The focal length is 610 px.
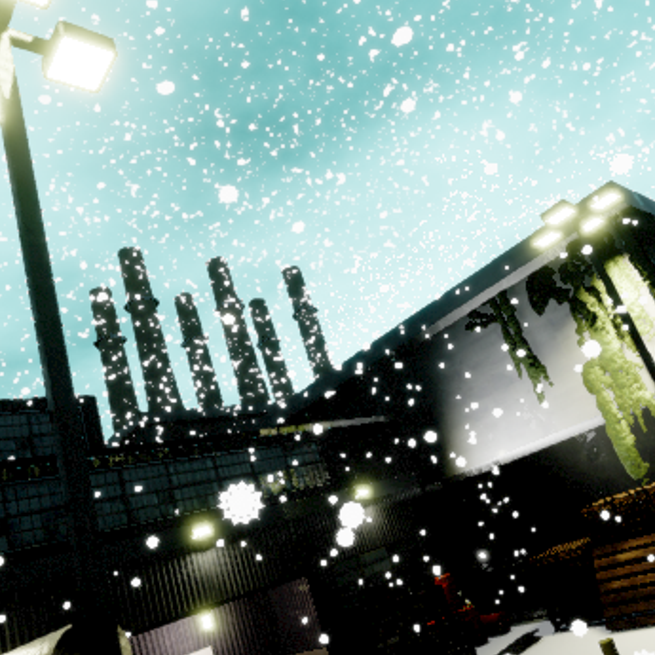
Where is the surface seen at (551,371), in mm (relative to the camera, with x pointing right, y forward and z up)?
(7170, 19226, -1446)

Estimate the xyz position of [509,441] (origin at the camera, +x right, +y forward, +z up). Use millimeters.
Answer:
(6161, 20244, -3892)

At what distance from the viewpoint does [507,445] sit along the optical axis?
20.3 meters

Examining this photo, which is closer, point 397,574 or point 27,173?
point 27,173

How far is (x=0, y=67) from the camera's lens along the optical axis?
6.55 m

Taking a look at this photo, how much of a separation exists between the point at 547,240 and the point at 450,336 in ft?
19.8

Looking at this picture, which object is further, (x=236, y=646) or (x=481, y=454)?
(x=481, y=454)

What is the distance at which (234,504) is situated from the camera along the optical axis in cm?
208

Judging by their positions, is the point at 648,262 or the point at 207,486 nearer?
the point at 207,486

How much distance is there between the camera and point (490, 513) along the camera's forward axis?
2474cm

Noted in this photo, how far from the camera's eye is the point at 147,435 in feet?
126

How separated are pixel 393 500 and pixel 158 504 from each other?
8332 millimetres

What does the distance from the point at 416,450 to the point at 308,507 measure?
6383 mm

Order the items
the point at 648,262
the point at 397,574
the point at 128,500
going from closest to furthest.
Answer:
the point at 128,500, the point at 648,262, the point at 397,574

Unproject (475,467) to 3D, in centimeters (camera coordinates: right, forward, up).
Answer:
(546, 2204, -521)

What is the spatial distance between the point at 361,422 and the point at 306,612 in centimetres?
653

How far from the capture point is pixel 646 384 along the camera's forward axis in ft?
56.2

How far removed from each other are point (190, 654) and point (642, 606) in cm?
1134

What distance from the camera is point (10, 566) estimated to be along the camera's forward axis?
1258cm

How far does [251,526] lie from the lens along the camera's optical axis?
16.5m

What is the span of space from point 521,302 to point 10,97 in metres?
16.8

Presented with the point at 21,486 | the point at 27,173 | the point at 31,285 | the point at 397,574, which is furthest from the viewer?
the point at 397,574

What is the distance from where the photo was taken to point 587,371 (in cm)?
1835
